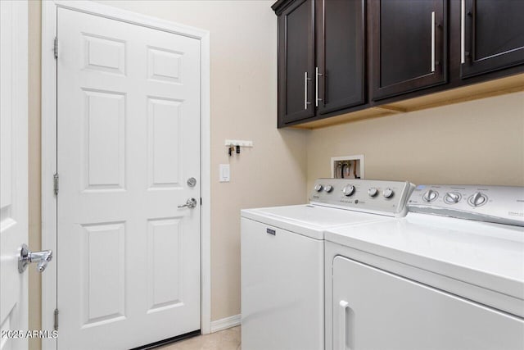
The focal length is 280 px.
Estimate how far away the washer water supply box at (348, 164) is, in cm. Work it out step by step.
Endpoints: (330, 166), (364, 166)
Actual size ≈ 24.3 cm
Size in pixels = 364 - 330 = 34 px
Depth = focal length × actual size / size in pixels = 280 × 24.3 / 34 = 200.1 cm
